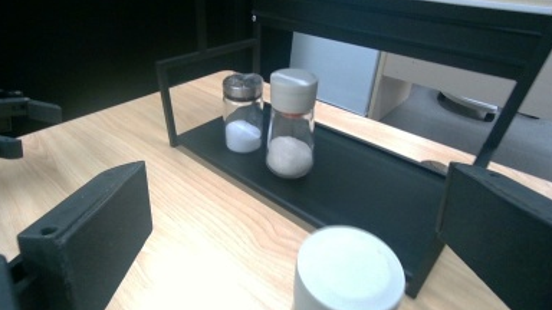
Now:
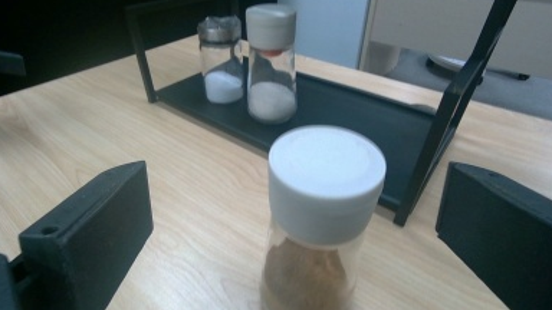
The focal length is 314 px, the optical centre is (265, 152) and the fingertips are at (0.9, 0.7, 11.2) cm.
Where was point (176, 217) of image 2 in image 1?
[194, 272]
